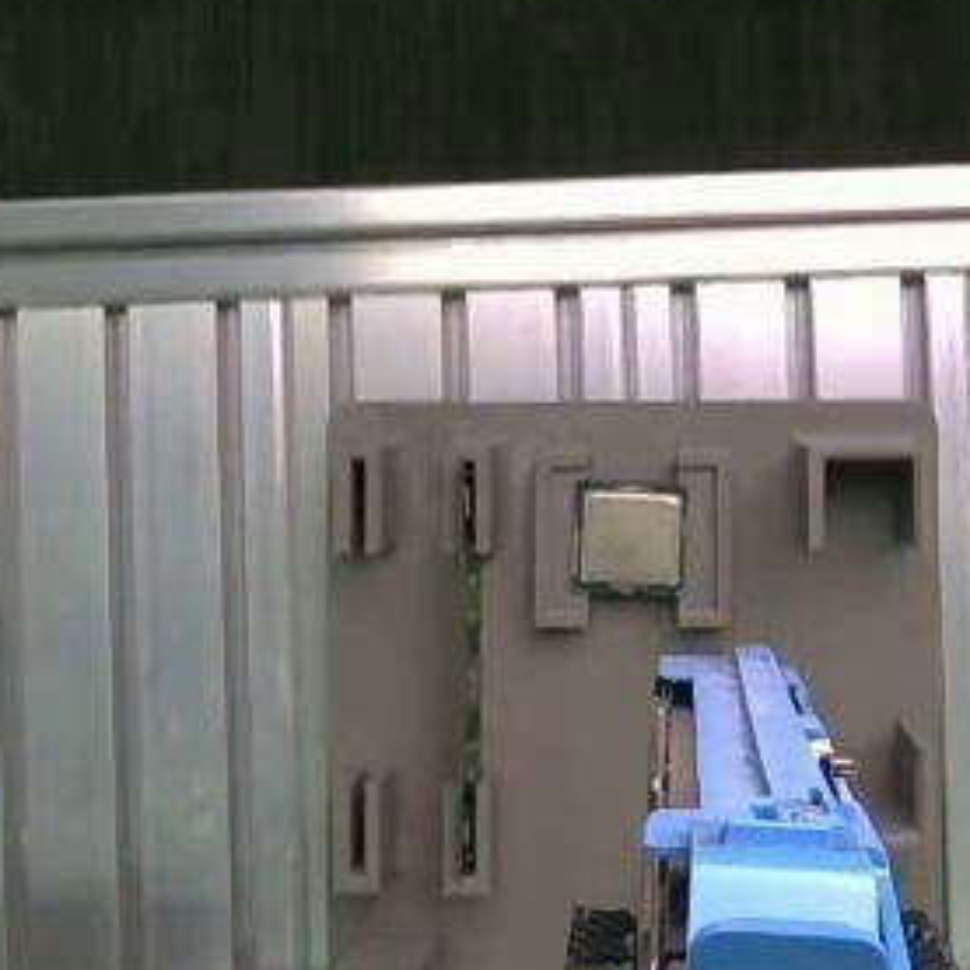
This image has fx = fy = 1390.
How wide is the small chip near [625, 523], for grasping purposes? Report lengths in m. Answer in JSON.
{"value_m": 0.035}
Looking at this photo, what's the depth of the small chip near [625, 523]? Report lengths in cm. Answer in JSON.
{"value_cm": 45.6}
